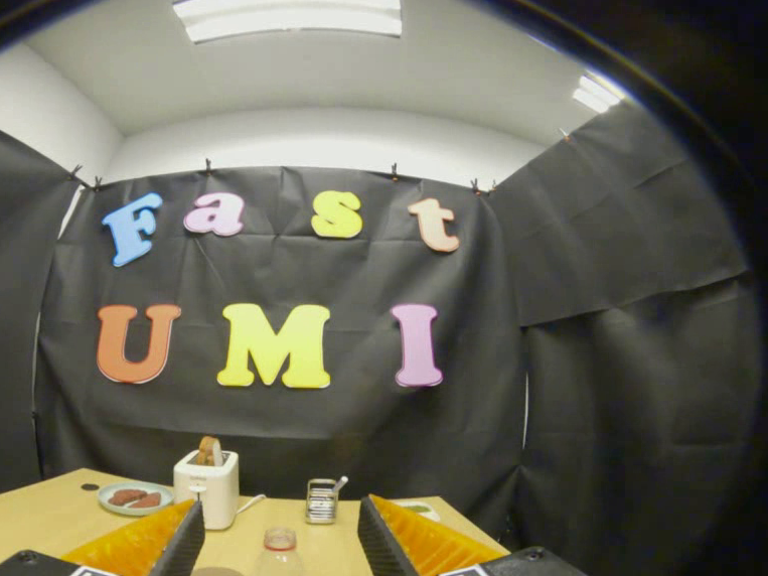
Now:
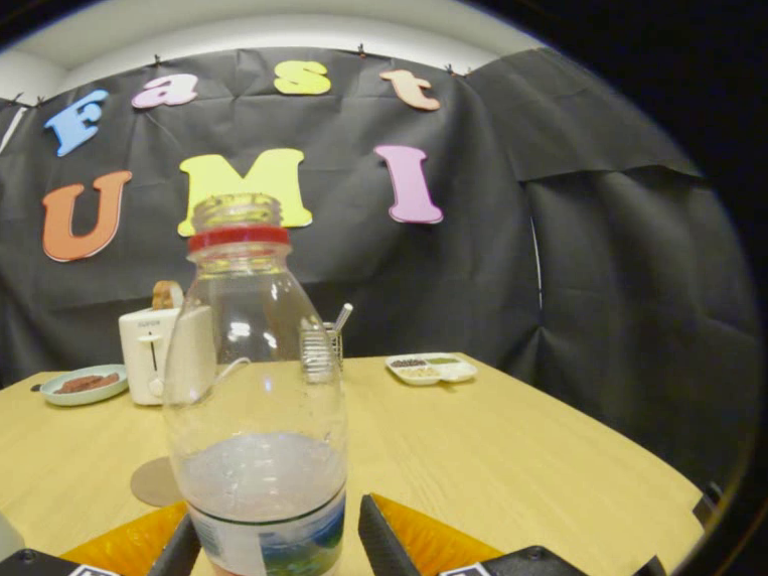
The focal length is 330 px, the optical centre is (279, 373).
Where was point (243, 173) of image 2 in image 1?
[276, 329]
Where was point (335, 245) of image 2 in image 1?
[346, 407]
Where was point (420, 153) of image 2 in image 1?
[431, 311]
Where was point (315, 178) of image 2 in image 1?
[337, 340]
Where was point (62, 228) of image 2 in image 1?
[116, 348]
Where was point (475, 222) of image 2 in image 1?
[473, 376]
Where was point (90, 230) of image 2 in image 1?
[141, 358]
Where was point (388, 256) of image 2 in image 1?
[390, 415]
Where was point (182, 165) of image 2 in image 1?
[225, 311]
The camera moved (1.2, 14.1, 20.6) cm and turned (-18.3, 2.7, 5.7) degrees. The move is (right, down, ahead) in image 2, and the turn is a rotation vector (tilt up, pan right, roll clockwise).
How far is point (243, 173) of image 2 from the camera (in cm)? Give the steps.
In image 1: (276, 329)
Lens distortion: too large to triangulate
Estimated depth: about 71.7 cm
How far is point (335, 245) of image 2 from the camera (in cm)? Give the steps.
In image 1: (346, 407)
Lens distortion: too large to triangulate
Estimated depth: about 73.6 cm
